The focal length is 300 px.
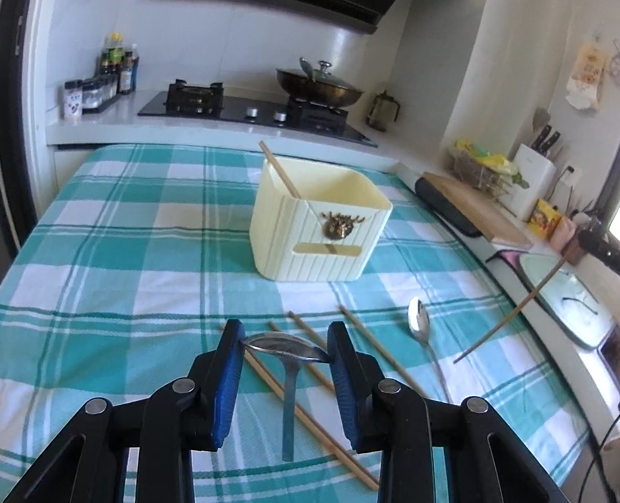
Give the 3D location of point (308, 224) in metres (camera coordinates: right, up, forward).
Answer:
(-0.002, 0.031, 0.346)

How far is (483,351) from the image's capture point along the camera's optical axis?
388 mm

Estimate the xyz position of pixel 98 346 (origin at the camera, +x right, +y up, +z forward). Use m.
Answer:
(-0.209, -0.096, 0.234)

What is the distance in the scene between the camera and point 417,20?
98.7 centimetres

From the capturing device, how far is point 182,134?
64.2 cm

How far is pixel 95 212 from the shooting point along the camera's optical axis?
38.7cm

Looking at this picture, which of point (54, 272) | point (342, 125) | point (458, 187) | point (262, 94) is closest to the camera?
point (54, 272)

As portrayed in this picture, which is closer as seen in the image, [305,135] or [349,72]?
[305,135]

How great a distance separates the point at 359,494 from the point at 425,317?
254 millimetres

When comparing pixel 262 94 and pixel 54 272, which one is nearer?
pixel 54 272

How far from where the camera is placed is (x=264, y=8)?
90.4 centimetres

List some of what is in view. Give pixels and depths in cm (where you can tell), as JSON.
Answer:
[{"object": "metal spoon", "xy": [289, 369]}, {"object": "cream utensil box", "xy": [318, 219], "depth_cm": 34.4}]

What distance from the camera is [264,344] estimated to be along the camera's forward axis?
0.384 feet

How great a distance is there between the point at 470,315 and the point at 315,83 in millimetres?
771

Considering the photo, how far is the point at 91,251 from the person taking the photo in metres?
0.33

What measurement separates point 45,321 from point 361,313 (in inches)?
15.39

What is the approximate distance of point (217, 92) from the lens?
2.868 ft

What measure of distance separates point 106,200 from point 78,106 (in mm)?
409
